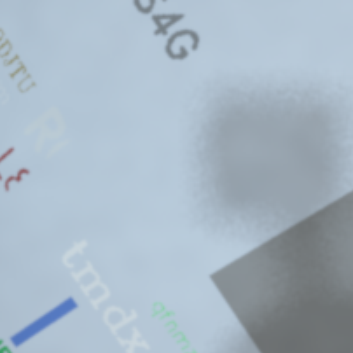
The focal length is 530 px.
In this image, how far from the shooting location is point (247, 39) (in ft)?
0.57

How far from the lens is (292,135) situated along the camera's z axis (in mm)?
175

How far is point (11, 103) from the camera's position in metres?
0.19

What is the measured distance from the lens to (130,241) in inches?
7.51

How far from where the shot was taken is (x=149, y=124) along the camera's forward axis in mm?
184

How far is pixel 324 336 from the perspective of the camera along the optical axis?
0.592 feet

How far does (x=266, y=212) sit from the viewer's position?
18.0cm
